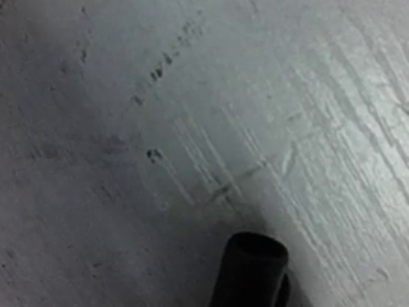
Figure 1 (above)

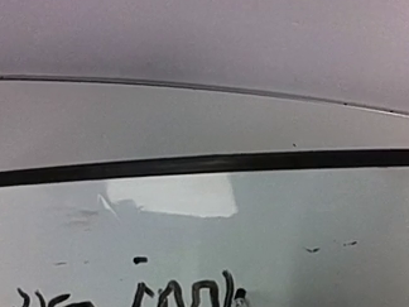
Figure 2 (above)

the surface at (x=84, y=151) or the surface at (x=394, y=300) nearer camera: The surface at (x=394, y=300)
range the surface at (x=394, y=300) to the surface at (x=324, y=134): 14.5 inches
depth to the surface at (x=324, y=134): 19.4 inches
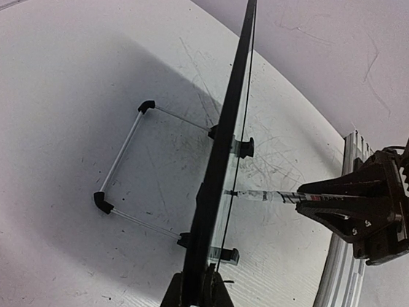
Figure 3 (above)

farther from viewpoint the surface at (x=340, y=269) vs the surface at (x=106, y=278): The surface at (x=340, y=269)
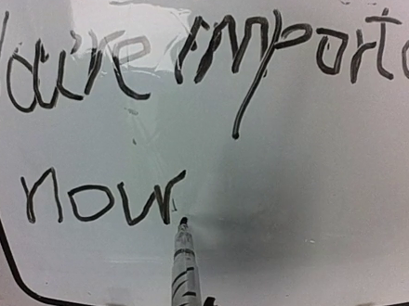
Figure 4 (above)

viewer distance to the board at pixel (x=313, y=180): 5.6 inches
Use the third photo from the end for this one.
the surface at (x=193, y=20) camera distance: 24.1 inches
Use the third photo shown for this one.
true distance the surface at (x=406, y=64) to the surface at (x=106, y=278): 27.2 inches
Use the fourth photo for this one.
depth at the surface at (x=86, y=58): 5.0 inches
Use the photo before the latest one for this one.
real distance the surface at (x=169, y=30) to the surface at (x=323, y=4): 13.9 inches
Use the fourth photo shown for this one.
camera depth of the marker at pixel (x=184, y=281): 4.0 inches
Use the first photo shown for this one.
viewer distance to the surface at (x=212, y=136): 3.4 inches
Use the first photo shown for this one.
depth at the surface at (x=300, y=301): 3.8 inches
